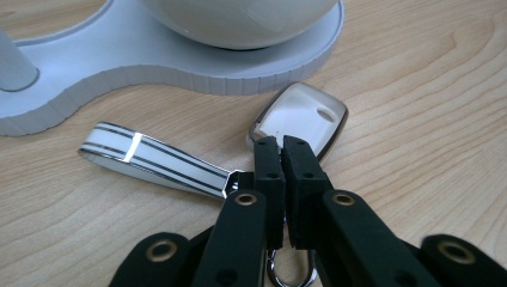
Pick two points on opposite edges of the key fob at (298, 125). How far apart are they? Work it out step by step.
Physical size ≈ 3.9 cm
Edges: (267, 107), (329, 143)
Size in pixels = √((329 - 267)² + (143 - 107)²) = 72 px
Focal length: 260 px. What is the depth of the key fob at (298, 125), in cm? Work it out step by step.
Distance from the camera = focal length · physical size / size in pixels = 260 · 3.9 / 72 = 14.1 cm
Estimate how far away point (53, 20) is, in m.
0.183
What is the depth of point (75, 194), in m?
0.127
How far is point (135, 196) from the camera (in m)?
0.129
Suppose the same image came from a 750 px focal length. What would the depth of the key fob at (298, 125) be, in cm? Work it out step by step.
Distance from the camera = focal length · physical size / size in pixels = 750 · 3.9 / 72 = 40.6 cm
